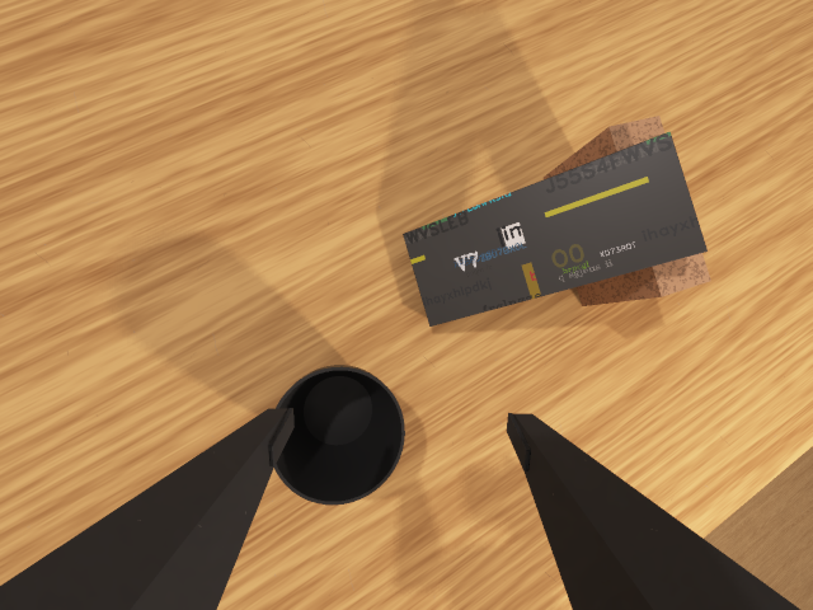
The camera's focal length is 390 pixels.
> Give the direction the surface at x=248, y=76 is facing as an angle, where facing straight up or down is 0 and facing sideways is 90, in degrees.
0 deg
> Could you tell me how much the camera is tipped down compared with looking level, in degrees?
79 deg
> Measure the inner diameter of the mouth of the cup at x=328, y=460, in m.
0.073 meters
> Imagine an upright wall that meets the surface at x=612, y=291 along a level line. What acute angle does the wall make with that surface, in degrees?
0 deg
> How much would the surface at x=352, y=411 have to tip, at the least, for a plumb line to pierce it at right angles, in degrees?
0 deg
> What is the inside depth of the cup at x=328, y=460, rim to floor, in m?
0.074 meters
